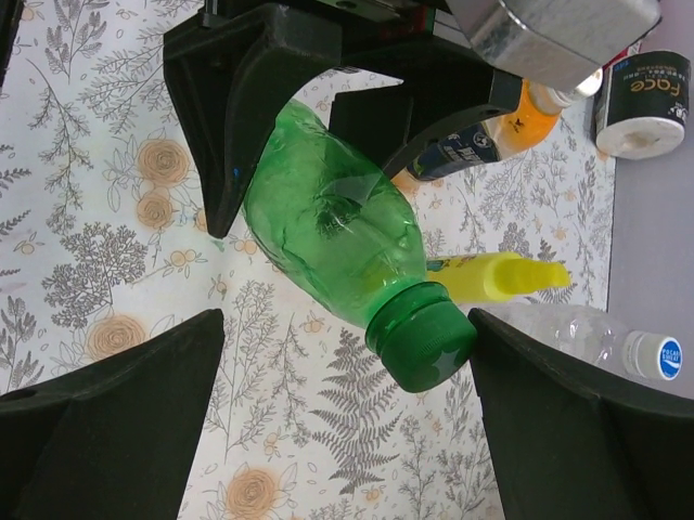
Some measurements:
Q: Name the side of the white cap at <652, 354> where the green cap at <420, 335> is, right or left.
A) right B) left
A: B
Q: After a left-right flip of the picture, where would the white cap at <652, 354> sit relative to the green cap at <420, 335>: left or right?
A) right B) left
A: B
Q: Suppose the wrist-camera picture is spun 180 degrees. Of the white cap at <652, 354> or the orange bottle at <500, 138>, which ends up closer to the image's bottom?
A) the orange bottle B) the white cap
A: A
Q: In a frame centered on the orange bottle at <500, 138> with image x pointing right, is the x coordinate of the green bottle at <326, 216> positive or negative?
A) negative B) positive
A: A
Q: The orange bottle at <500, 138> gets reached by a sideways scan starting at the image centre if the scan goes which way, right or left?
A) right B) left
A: A
